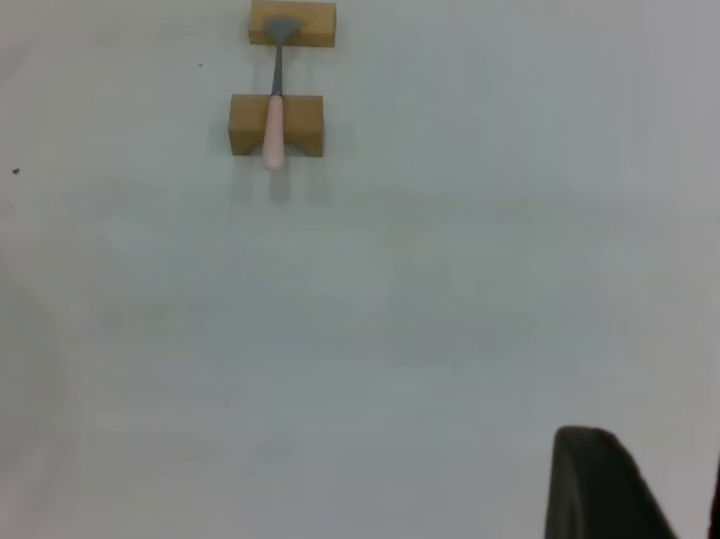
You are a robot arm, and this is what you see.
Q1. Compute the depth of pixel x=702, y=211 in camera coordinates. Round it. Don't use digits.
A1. Fifty-six centimetres

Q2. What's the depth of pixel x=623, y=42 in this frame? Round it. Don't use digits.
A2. Sixty-three centimetres

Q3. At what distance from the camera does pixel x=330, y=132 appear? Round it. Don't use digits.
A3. Fifty-eight centimetres

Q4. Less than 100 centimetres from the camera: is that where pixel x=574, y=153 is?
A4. Yes

